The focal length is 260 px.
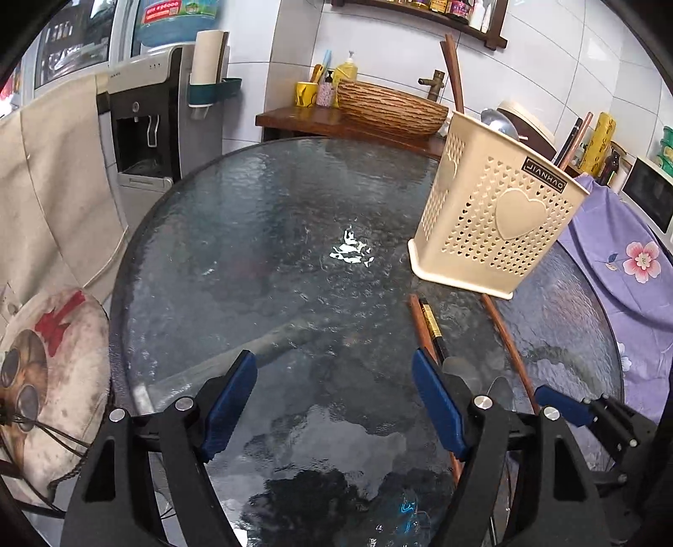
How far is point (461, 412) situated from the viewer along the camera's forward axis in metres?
0.07

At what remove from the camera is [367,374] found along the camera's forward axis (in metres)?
0.17

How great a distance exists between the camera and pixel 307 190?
332 millimetres

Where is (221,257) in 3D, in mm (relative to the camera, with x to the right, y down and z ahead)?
(-106, -24, 220)

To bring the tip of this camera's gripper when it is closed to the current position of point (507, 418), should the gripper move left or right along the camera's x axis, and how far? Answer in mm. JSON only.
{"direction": "right", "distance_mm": 53}

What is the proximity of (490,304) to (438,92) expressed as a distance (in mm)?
991

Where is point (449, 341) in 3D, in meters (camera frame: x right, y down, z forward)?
(0.095, 0.050, 0.200)

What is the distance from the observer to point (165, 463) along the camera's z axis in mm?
42

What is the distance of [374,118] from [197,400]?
80.0 cm

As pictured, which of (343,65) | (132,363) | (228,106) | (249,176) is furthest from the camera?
(343,65)

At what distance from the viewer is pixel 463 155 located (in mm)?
161

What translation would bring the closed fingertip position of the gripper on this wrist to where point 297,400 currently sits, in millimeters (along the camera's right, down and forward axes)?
(-24, 39, 18)

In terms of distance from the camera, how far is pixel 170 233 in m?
0.23

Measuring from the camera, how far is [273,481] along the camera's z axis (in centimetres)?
11.0

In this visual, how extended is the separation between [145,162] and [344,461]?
0.95 meters

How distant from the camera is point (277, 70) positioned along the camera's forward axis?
0.63m

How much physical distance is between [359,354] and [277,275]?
0.10m

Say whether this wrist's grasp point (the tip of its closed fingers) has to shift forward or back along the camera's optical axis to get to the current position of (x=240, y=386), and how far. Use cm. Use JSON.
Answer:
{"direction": "back", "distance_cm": 4.1}

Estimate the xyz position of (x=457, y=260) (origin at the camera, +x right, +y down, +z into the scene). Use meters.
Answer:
(0.115, -0.022, 0.226)

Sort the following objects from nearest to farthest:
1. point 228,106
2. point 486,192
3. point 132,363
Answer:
1. point 132,363
2. point 486,192
3. point 228,106

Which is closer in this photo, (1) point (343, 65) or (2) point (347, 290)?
(2) point (347, 290)

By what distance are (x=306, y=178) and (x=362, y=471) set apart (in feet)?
1.18

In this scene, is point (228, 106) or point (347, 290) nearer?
point (347, 290)

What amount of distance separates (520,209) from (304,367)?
0.21m

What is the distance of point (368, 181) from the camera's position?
388 mm

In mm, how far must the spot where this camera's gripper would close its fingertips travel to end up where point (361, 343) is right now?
59

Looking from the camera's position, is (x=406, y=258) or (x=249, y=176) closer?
(x=406, y=258)
